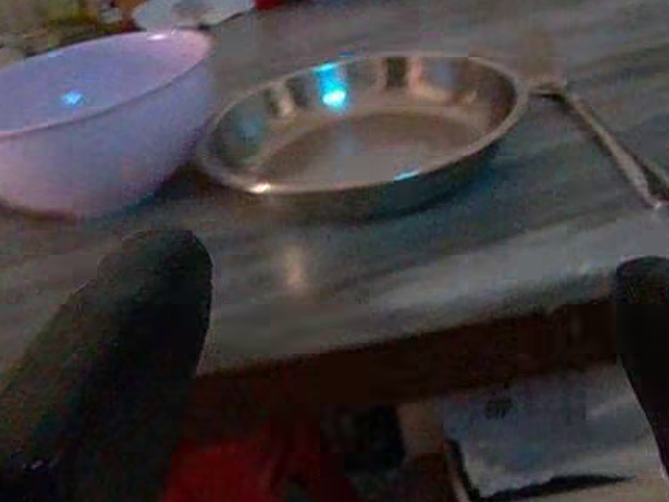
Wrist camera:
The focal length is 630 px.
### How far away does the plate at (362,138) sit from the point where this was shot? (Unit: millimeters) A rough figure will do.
318

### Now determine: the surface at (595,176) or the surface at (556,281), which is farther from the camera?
surface at (595,176)

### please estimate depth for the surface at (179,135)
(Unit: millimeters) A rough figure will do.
292

